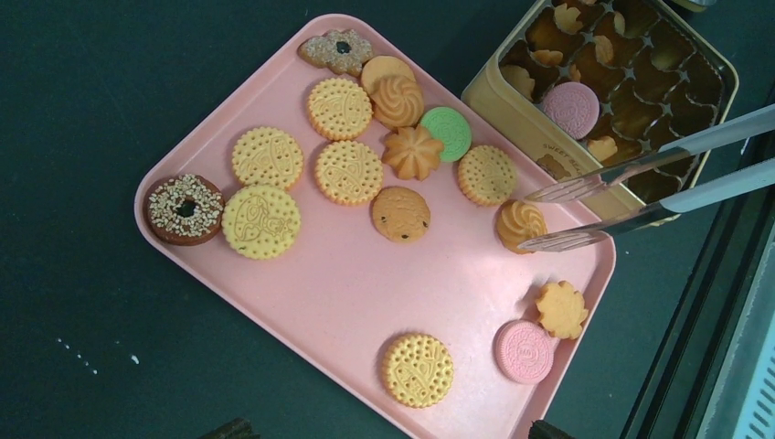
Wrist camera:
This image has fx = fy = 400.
- the orange cookie at [340, 112] width across: 2 in
- Euclidean distance the pink tray at [356, 288] to the orange cookie at [340, 112]: 5 in
- depth at the pink tray: 11 in
